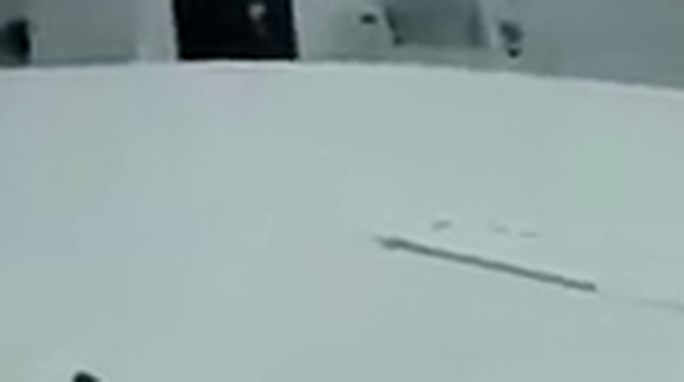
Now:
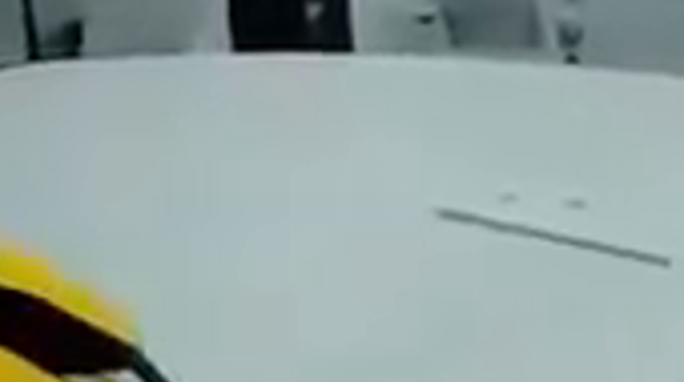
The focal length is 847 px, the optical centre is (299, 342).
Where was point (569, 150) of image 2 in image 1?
[507, 165]
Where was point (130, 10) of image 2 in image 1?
[75, 15]
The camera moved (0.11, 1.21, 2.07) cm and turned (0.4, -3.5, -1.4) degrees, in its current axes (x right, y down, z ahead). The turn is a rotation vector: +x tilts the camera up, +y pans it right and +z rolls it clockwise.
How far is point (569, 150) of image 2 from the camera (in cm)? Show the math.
In image 1: (507, 165)
Lens distortion: too large to triangulate
Depth ≈ 51.0 cm
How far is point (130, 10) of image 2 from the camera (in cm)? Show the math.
In image 1: (75, 15)
Lens distortion: too large to triangulate
Depth ≈ 331.8 cm
